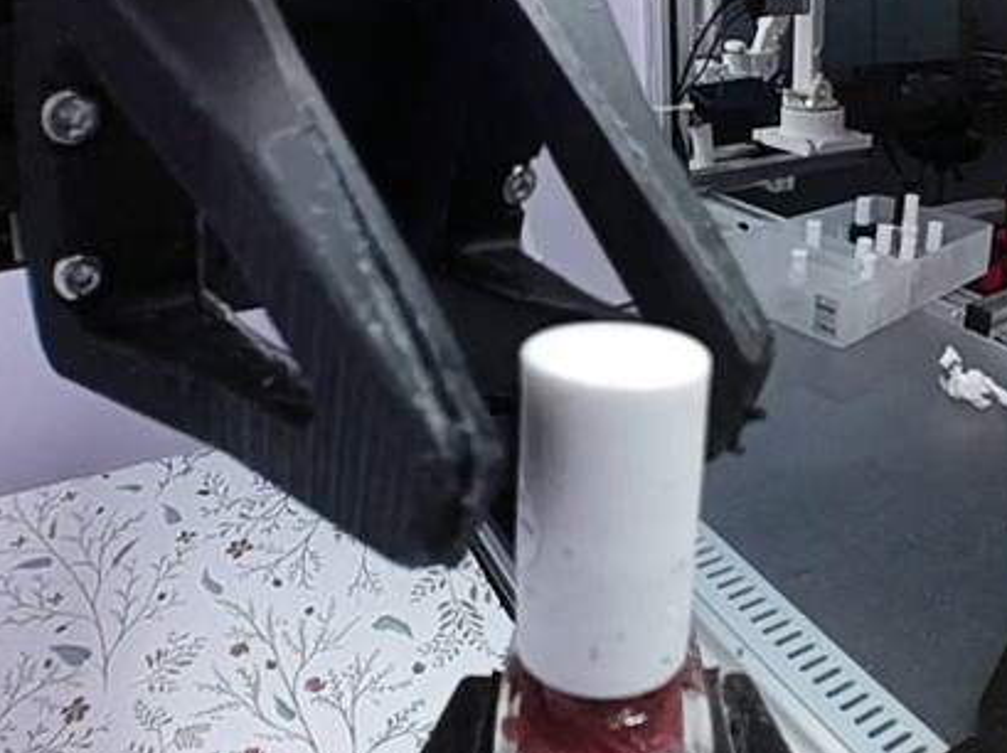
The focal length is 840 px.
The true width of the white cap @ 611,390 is 0.015m.
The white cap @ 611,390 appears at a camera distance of 0.061m.
